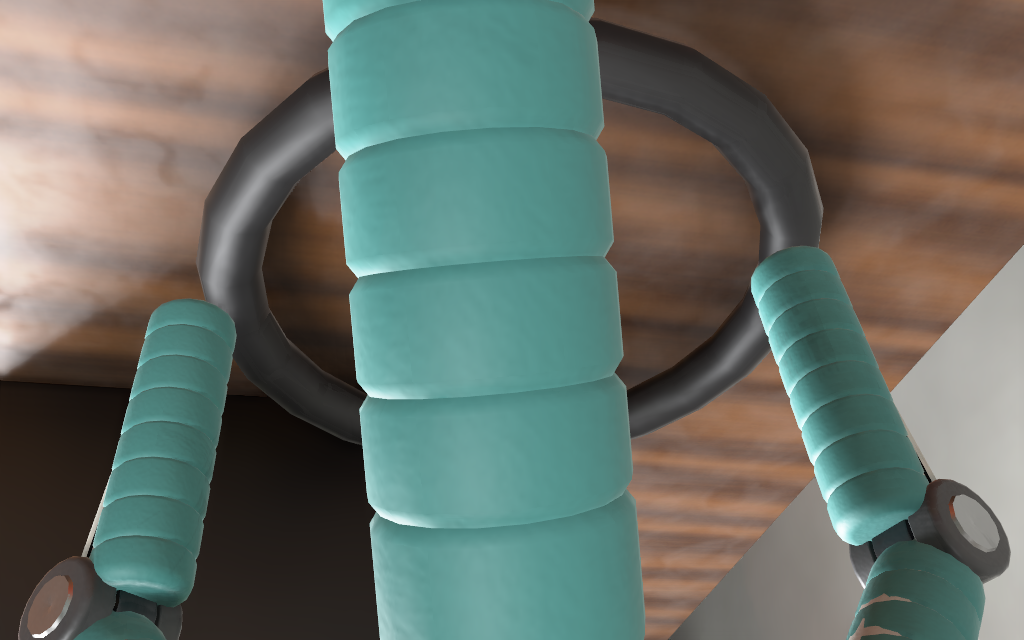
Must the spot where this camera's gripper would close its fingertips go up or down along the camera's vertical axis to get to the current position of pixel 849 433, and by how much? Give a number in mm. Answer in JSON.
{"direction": "down", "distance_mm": 39}

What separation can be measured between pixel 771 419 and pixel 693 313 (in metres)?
0.13

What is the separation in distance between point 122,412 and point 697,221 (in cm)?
32.6

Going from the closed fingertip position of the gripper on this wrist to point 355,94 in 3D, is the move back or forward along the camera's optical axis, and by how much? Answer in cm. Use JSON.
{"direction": "back", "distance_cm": 8.8}

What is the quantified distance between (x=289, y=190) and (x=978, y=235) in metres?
0.35

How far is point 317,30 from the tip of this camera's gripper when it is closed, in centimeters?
24.7

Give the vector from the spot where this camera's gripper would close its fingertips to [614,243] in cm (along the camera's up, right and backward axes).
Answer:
(1.5, 5.6, -32.2)

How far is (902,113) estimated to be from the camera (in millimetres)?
403

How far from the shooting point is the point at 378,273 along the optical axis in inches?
1.69

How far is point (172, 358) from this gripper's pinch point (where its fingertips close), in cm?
5.6

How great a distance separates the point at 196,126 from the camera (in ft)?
1.25

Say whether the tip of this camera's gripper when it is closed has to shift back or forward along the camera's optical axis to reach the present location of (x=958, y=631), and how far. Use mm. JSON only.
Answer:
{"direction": "back", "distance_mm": 24}

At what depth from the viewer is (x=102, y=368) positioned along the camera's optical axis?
0.50m

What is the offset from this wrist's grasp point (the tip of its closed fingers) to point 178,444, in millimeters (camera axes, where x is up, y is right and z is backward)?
(-41, -43, 1)

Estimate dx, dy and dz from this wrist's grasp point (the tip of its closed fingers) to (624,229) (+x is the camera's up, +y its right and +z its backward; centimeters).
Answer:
(2.1, 6.0, -31.5)

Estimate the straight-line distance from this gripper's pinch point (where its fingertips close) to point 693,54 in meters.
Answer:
0.23

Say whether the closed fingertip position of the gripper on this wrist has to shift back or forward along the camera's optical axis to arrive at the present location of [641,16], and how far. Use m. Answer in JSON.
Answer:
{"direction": "forward", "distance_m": 0.225}

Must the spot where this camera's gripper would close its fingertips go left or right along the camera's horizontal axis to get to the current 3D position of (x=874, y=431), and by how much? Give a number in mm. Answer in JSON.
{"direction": "right", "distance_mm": 55}

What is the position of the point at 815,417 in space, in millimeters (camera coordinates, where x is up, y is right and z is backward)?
(-14, 44, -131)

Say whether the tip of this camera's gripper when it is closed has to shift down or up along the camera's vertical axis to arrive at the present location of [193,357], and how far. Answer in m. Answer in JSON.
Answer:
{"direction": "down", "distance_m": 0.029}
